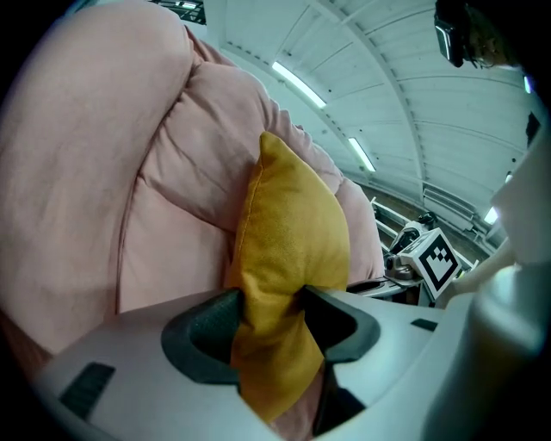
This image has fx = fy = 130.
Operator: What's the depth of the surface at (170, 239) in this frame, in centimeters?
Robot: The depth of the surface at (170, 239) is 10.9 cm.
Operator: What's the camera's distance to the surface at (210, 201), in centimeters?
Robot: From the lens, the surface at (210, 201) is about 13.4 cm away.
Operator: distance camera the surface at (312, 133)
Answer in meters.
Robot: In camera coordinates, the surface at (312, 133) has a depth of 4.062 m.
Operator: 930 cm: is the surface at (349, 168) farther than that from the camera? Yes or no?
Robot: no
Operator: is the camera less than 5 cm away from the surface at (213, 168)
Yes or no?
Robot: no
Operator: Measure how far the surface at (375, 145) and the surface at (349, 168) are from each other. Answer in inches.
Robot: The surface at (375, 145) and the surface at (349, 168) are 88.1 in apart.
